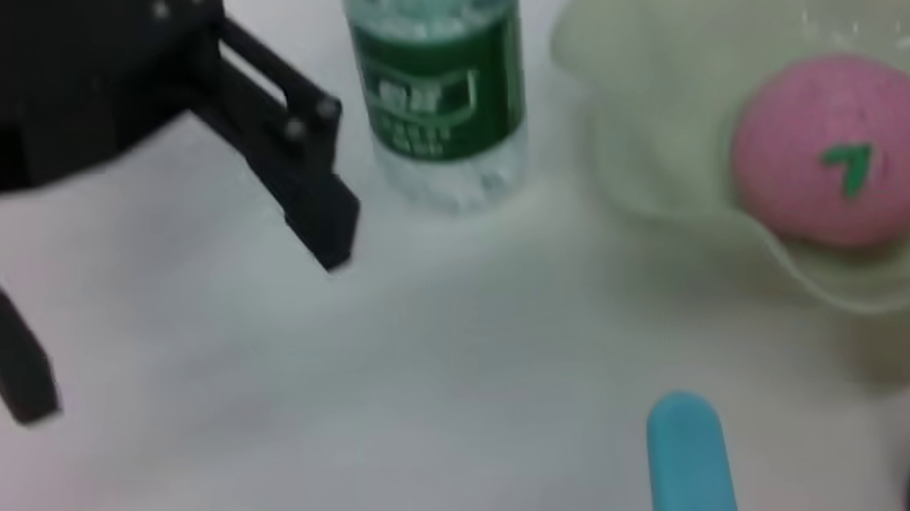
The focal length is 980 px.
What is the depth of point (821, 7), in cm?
41.2
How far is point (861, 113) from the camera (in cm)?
31.2
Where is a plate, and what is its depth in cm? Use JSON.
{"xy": [665, 74], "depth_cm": 39.1}
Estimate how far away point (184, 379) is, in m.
0.34
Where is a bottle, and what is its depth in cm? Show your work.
Pixel: (440, 41)
Endpoints: (352, 41), (519, 32)
Apparent size = √((519 - 352)² + (41 - 32)²) = 167 px
Physical size ≈ 5.6 cm
Depth = focal length · physical size / apparent size = 980 · 5.6 / 167 = 32.9 cm
